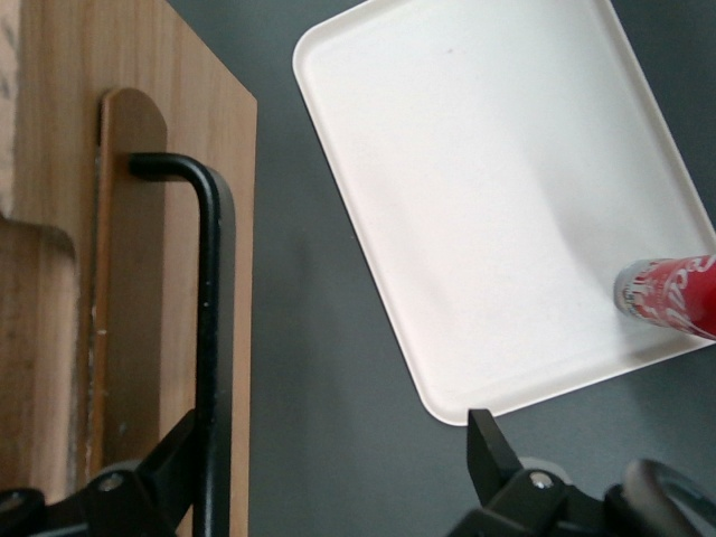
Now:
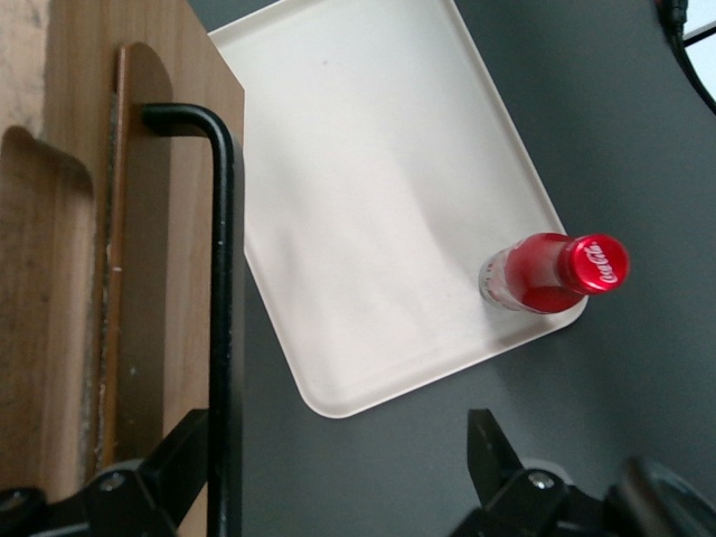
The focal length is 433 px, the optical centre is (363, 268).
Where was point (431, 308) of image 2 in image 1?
[560, 317]
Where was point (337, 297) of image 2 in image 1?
[459, 301]
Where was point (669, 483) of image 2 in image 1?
on the gripper
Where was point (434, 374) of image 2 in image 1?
[561, 385]
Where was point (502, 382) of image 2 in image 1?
[635, 397]
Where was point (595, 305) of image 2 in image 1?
out of view
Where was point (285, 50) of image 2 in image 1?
[407, 38]
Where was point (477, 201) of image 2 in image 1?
[615, 205]
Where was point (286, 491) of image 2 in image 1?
[402, 494]
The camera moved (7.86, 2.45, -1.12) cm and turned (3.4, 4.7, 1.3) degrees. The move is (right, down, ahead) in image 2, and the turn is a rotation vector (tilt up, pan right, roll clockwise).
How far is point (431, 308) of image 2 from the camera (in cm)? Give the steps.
Match in image 1: (560, 317)
Lens distortion: small
With the camera's turn undone = (560, 317) rotated by (-3.4, -4.7, -1.3) degrees = (521, 337)
Shift in x = 521 - 431 = 90 px
Pixels from centre = 521 - 363 = 158 px
Depth = (focal length * move right - pixels from centre * move ahead) / shift = (433 * 7.86 - 158 * (-1.12)) / 90 = (3403.38 - (-176.96)) / 90 = 3580.34 / 90 = 39.8 cm
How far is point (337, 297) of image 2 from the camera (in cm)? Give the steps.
Match in image 1: (459, 301)
Lens distortion: small
With the camera's turn undone = (459, 301) rotated by (-3.4, -4.7, -1.3) degrees = (424, 325)
Shift in x = 424 - 337 = 87 px
Pixels from centre = 424 - 363 = 61 px
Depth = (focal length * move right - pixels from centre * move ahead) / shift = (433 * 7.86 - 61 * (-1.12)) / 87 = (3403.38 - (-68.32)) / 87 = 3471.7 / 87 = 39.9 cm
